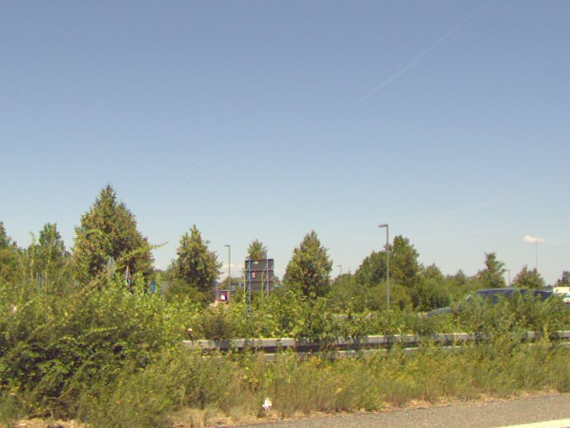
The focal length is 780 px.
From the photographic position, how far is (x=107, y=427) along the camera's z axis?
7078 mm

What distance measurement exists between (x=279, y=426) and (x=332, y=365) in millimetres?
2642

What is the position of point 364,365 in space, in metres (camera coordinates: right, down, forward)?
(1.00, 1.92, 10.62)

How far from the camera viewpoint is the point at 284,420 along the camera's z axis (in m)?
8.09

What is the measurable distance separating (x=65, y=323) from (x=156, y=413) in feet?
4.65

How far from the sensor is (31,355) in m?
7.73

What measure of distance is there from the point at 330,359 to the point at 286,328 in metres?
0.76

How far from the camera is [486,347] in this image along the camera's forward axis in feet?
41.3

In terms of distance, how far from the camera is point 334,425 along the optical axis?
26.5 ft

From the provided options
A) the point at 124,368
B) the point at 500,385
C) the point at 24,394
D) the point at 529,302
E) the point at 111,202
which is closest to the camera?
the point at 24,394

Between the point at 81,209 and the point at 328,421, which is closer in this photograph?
the point at 328,421

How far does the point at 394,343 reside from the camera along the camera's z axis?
1137 cm

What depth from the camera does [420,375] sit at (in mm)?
10514

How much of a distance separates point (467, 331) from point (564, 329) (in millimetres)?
2739

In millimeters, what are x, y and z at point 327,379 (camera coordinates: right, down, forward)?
(470, 1848, 9284)

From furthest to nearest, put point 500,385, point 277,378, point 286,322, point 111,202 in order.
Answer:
point 111,202 → point 500,385 → point 286,322 → point 277,378

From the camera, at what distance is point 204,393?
848 cm

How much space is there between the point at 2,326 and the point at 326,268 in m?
66.5

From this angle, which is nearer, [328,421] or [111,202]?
[328,421]

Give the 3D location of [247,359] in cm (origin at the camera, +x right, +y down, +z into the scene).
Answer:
(-47, 169, 947)

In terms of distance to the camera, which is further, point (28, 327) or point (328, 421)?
point (328, 421)

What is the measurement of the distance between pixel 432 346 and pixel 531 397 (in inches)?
76.8

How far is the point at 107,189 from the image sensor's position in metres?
53.8
